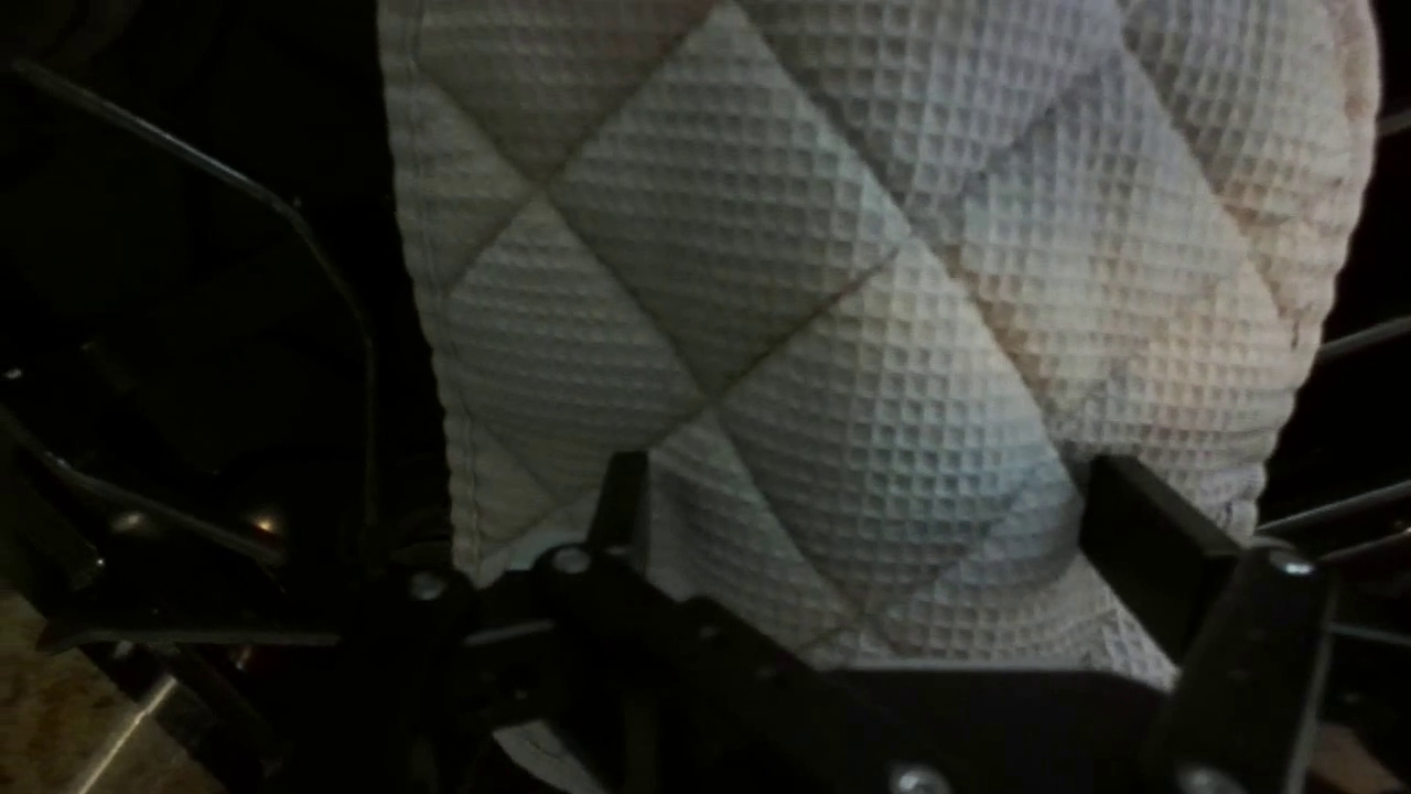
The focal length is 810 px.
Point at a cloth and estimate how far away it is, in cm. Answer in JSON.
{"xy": [879, 251], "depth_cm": 12.9}
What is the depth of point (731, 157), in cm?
12.5
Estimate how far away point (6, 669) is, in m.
0.346
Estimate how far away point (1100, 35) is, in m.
0.127
